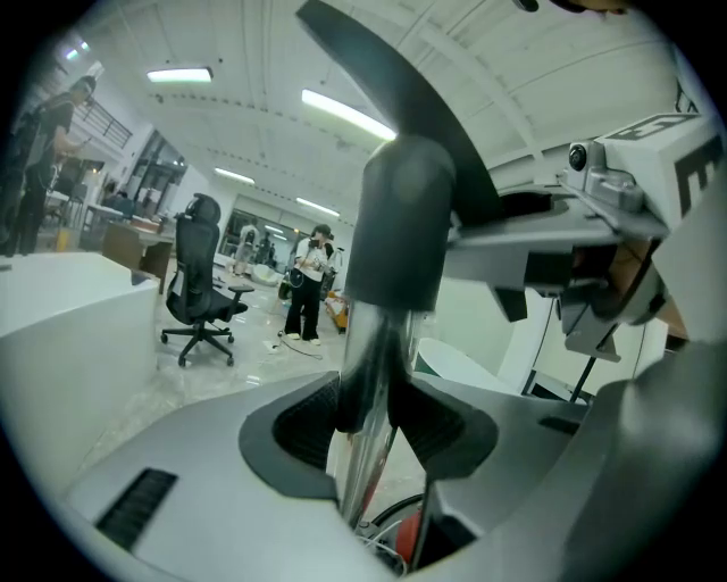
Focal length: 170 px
the spot at pixel (316, 169) camera depth (m) = 3.17
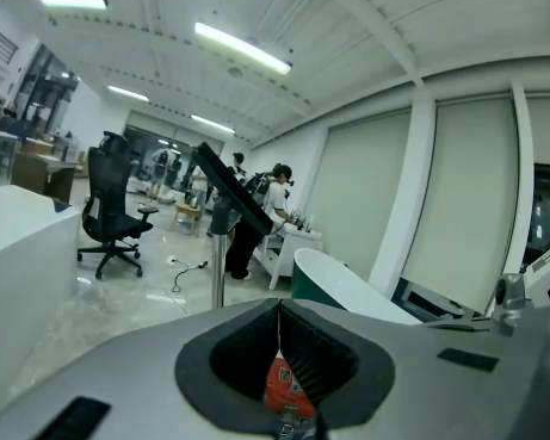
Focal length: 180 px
the spot at pixel (383, 121) camera depth (m) = 1.95
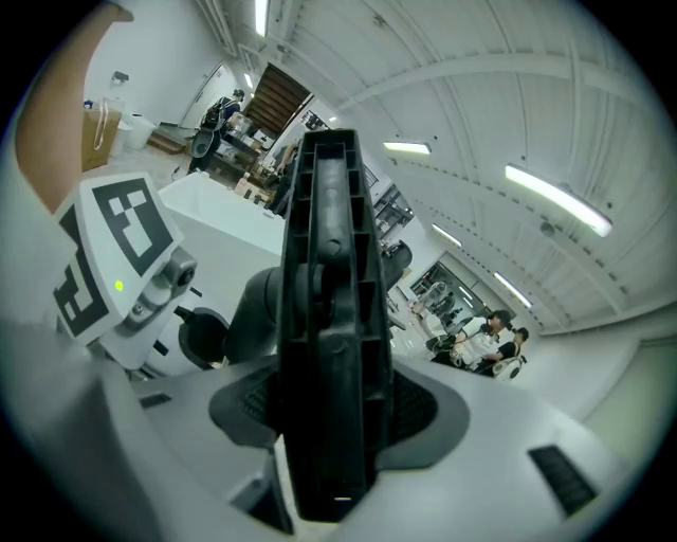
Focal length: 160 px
the spot at pixel (252, 167) camera depth (m) = 2.85
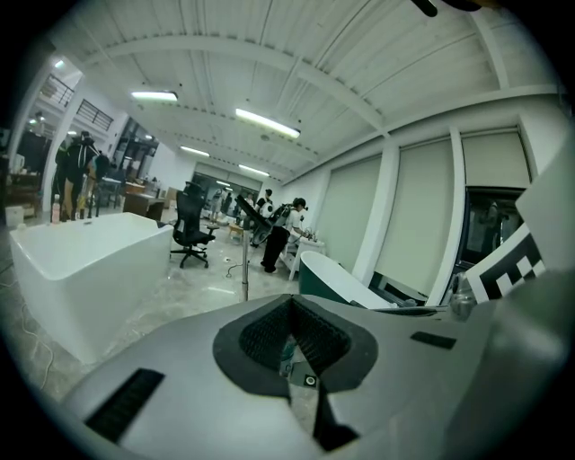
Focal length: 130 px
the spot at pixel (219, 285) camera depth (m) = 1.53
